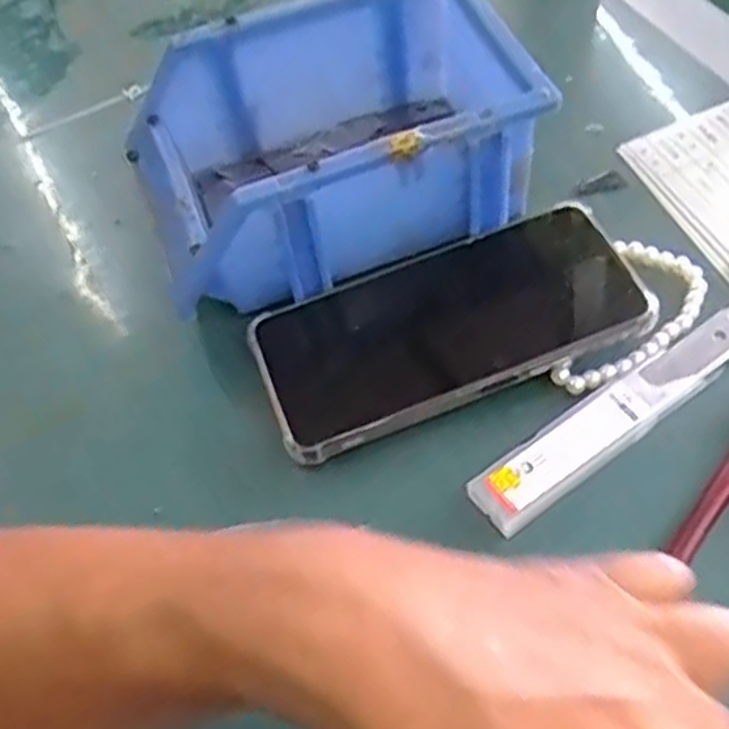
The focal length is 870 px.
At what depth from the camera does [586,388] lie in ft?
1.194

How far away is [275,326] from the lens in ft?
1.320

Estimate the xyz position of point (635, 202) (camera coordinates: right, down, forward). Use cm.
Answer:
(13.4, -8.0, 43.3)

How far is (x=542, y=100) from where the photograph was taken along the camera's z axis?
0.365m

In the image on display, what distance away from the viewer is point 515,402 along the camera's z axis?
382 mm

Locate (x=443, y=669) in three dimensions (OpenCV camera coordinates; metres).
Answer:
(0.016, 0.061, 0.171)

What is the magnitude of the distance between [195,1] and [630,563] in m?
0.503

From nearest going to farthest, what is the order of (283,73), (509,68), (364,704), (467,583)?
(364,704) < (467,583) < (509,68) < (283,73)

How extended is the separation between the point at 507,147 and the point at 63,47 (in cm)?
36.8

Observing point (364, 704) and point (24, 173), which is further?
point (24, 173)

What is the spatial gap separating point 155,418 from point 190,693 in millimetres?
287

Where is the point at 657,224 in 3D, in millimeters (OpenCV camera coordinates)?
(142, -67, 420)

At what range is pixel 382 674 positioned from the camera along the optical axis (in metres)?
0.168

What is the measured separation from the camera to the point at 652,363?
0.366 metres

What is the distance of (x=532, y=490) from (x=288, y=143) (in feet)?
0.793

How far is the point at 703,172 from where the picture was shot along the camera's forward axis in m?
0.442

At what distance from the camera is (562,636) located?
0.641 ft

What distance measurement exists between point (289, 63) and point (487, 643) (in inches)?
13.49

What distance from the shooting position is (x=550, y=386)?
379 millimetres

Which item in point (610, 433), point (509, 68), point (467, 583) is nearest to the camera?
point (467, 583)

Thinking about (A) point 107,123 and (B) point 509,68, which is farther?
(A) point 107,123

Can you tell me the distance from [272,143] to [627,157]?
0.185m

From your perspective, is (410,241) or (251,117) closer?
(410,241)
